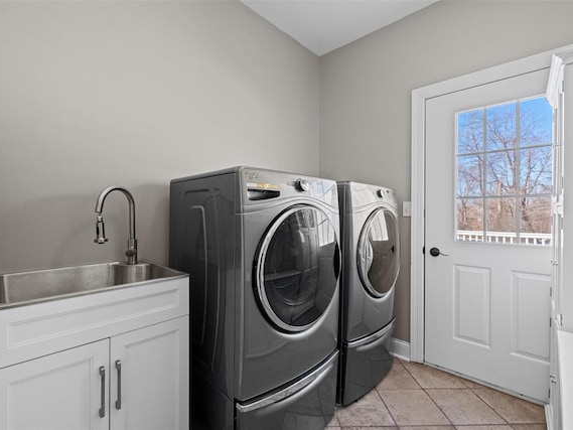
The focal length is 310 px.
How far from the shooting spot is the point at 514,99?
211 cm

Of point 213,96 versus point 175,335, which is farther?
point 213,96

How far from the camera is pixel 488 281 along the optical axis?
7.19 feet

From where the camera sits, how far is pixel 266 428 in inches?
54.7

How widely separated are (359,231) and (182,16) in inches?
69.6

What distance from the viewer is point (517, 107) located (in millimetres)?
2107

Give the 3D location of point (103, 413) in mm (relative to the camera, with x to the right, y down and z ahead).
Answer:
(-665, 718, 1110)

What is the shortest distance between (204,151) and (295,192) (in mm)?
930

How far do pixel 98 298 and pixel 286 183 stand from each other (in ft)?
2.91

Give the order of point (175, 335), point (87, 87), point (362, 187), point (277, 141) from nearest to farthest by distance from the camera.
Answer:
point (175, 335) < point (87, 87) < point (362, 187) < point (277, 141)

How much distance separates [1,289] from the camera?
1279 mm

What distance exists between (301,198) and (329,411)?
46.8 inches

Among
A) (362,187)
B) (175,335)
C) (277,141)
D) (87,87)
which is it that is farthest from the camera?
(277,141)

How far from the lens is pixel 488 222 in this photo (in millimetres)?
2203

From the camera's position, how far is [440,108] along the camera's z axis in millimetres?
2396

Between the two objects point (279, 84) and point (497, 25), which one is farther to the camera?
point (279, 84)

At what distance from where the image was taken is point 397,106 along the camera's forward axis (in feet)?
8.50

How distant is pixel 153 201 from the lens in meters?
1.85

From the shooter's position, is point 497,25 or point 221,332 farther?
point 497,25

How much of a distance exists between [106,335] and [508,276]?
7.67 feet

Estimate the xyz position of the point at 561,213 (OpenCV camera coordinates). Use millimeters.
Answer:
(1146, -4, 1349)

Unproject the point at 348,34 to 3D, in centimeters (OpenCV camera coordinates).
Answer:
(54, -158, 276)

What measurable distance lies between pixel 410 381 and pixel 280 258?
151 centimetres
